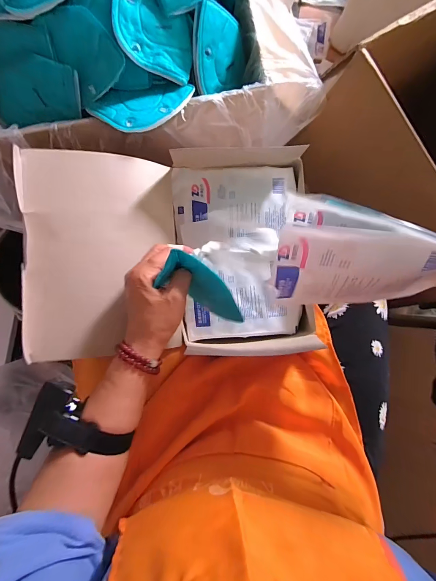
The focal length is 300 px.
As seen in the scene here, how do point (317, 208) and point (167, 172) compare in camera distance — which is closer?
point (317, 208)

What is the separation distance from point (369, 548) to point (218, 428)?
195 millimetres

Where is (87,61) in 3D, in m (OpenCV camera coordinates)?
(-0.172, -0.302, 0.391)

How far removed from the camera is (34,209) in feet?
1.17

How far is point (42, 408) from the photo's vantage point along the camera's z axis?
0.945 ft

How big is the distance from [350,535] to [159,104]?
0.51 m

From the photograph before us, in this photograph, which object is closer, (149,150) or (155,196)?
(155,196)

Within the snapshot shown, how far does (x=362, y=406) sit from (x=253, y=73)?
50.3cm

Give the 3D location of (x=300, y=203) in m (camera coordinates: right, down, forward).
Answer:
(0.074, -0.079, 0.269)

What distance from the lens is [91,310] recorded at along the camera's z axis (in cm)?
37.3

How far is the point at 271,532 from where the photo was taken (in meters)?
0.23

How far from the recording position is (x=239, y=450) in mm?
353

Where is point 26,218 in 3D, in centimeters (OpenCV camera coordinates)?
(-22.3, -8.5, 34.7)

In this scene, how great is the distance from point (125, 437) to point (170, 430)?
0.07 m

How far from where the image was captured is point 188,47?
40.7cm

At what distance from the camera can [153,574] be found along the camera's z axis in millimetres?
203

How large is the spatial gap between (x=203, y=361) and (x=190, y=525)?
20.9 centimetres

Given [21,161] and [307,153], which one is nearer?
[21,161]

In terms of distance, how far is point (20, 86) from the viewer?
409 millimetres

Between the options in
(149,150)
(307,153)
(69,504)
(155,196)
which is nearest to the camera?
(69,504)

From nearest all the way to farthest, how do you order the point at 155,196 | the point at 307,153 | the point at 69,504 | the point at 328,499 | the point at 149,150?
the point at 69,504
the point at 328,499
the point at 155,196
the point at 149,150
the point at 307,153

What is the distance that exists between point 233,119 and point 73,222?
262 millimetres

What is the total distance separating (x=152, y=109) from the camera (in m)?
0.39
